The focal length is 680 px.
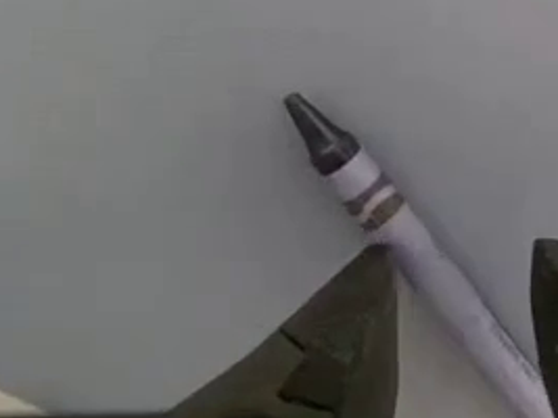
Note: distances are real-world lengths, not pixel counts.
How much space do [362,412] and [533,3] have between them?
0.072 m

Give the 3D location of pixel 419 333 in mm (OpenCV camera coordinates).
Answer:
(26, 23, 125)

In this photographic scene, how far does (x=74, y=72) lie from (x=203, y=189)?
27mm

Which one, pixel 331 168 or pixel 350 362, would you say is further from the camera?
pixel 331 168

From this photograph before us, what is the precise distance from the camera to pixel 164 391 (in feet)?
0.430

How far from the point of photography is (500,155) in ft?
0.371

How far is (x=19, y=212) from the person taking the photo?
0.122 metres

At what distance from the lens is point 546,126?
0.364ft

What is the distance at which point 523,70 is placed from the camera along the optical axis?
108 millimetres

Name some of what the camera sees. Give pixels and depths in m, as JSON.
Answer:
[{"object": "grey crayon", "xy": [419, 241], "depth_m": 0.116}]

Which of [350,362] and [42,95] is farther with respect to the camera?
[42,95]

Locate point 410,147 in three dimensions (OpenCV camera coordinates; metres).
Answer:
(0.023, -0.011, 0.114)

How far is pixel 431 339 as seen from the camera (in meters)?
0.125

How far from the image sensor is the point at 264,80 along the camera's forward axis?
0.112m

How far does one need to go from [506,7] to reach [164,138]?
6.0 cm

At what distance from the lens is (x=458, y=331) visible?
0.400ft

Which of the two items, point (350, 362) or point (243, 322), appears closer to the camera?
point (350, 362)
